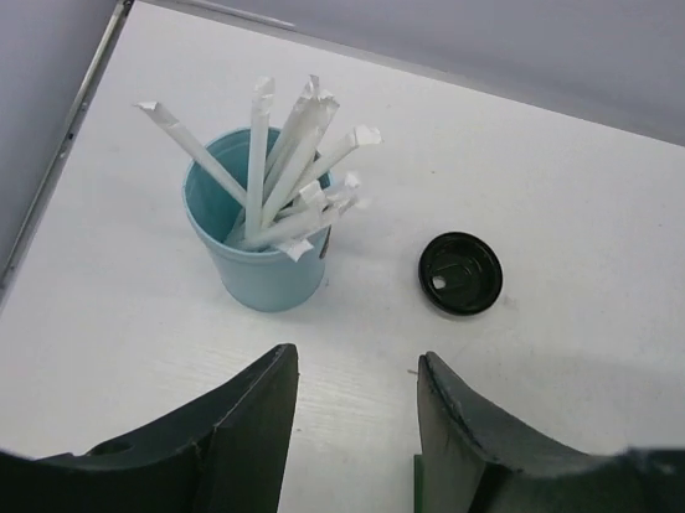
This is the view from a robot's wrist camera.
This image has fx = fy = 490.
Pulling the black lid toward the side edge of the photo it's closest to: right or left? right
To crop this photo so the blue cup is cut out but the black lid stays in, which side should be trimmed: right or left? left
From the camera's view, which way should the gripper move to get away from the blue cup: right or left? right
